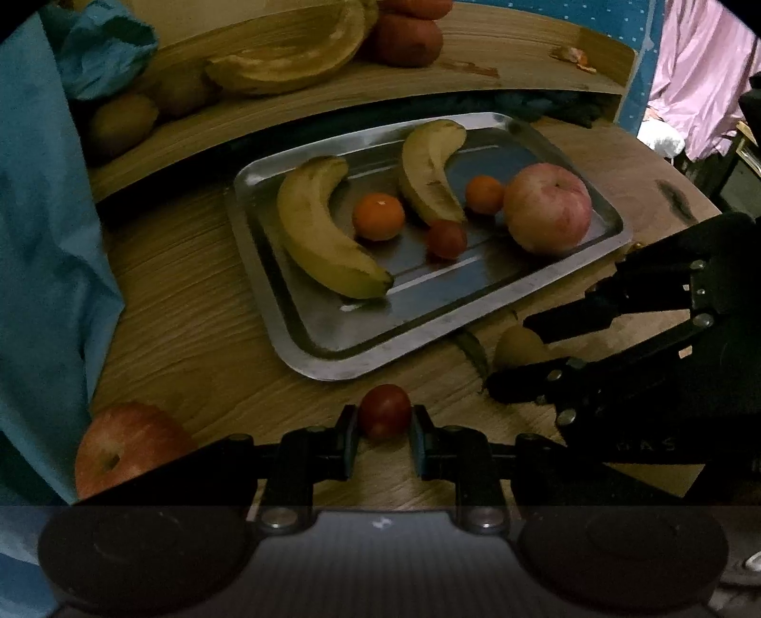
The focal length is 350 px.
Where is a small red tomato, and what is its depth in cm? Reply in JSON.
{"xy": [384, 411], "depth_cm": 14.8}
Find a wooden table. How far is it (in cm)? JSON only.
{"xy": [190, 304], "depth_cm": 20.3}
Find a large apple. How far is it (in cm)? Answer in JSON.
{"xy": [546, 206], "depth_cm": 18.7}
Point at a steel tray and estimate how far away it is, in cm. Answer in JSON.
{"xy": [304, 327], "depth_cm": 19.4}
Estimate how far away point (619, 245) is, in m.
0.225
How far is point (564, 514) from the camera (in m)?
0.055
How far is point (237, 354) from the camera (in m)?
0.186
